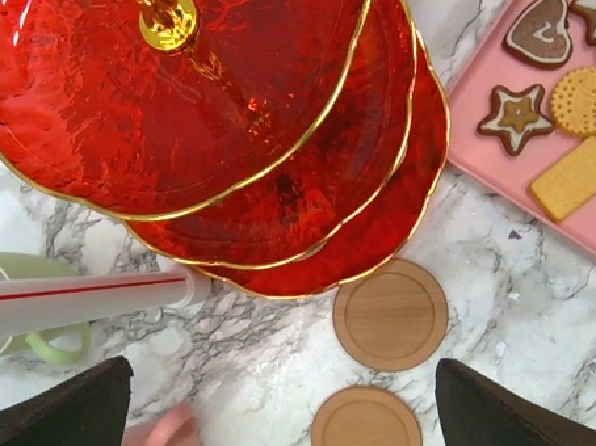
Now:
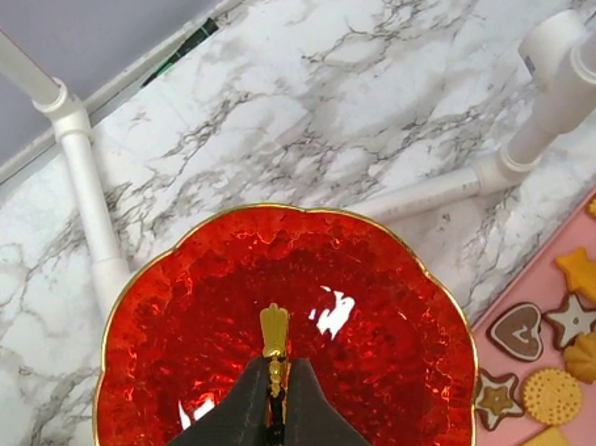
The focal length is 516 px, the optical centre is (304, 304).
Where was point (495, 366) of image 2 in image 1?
[516, 80]
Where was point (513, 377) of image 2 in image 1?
[539, 87]
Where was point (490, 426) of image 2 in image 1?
[514, 149]
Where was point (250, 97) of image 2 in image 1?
out of view
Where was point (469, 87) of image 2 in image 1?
out of view
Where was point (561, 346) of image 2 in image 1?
[595, 39]
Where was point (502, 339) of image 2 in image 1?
[520, 43]
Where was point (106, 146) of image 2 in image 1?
out of view
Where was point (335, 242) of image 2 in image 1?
out of view
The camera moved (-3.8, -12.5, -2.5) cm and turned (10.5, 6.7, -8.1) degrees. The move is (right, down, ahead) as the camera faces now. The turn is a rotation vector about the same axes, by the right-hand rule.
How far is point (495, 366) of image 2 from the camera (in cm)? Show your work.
Same point in image 1: (516, 80)
Lens distortion: small
With the camera's turn undone = (516, 80) rotated by (-10.5, -6.7, 8.1) degrees = (459, 216)
Parallax in y = 216 − 366 = -150 px
Pixels from centre = 216 − 304 = -88 px
Depth = (focal length × move down − pixels from centre × move ahead) ÷ parallax = (516 × (-12.5) − (-88) × (-2.5)) ÷ (-150) = (-6450 − 220) ÷ (-150) = -6670 ÷ (-150) = 44.5 cm
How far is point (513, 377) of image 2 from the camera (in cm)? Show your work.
Same point in image 1: (539, 87)
Lens distortion: small
With the camera's turn undone = (539, 87) rotated by (-10.5, -6.7, 8.1) degrees = (479, 225)
Parallax in y = 225 − 377 = -152 px
Pixels from centre = 225 − 304 = -79 px
Depth = (focal length × move down − pixels from centre × move ahead) ÷ parallax = (516 × (-12.5) − (-79) × (-2.5)) ÷ (-152) = (-6450 − 197.5) ÷ (-152) = -6647.5 ÷ (-152) = 43.7 cm
